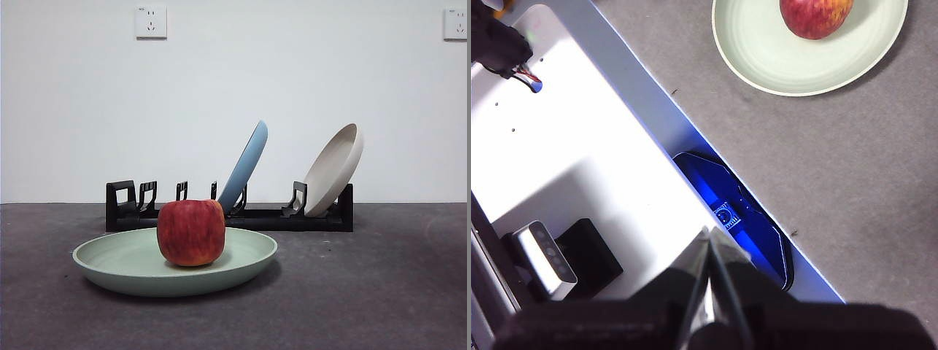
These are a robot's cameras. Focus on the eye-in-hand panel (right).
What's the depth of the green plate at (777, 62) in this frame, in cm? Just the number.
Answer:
37.7
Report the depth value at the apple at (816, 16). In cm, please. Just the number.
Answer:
31.5
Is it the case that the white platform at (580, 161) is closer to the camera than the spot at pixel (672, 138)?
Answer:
Yes.
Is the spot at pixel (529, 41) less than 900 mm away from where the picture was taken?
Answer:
Yes.
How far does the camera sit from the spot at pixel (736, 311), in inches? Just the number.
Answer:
3.1
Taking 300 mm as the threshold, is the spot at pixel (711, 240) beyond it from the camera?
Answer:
No.
